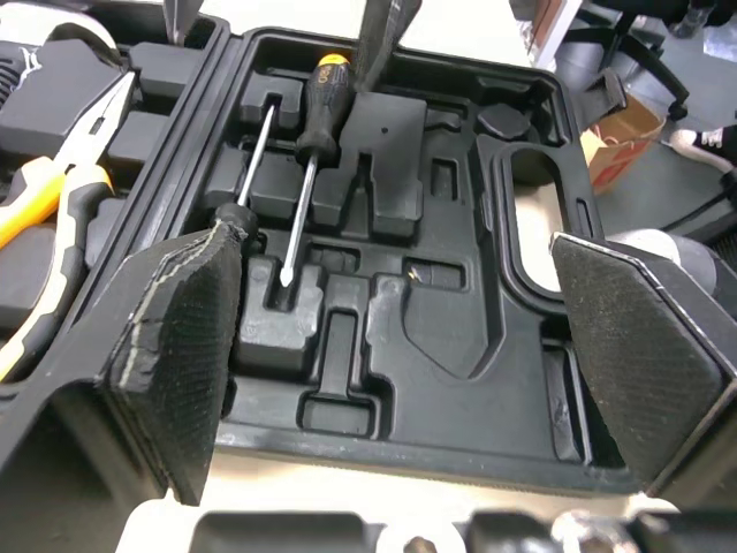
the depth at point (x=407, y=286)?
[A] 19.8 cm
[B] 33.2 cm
[A] 19.8 cm
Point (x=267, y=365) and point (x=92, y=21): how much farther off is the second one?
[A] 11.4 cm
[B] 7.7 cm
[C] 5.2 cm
[B] 7.7 cm
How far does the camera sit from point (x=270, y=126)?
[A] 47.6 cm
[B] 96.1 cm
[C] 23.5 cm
[C] 23.5 cm
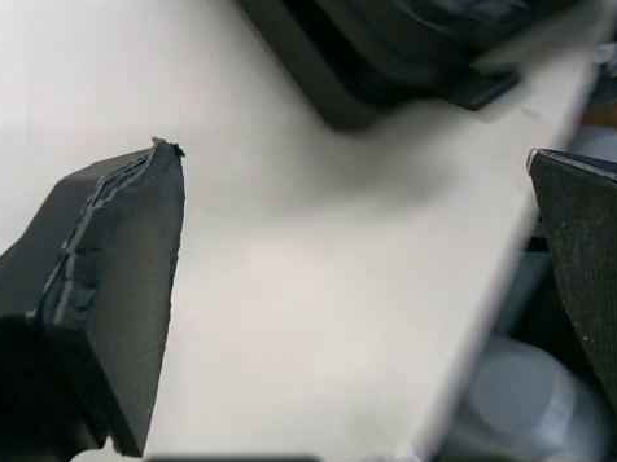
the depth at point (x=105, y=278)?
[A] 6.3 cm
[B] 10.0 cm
[A] 6.3 cm
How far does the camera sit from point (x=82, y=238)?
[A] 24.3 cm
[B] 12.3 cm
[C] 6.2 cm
[C] 6.2 cm
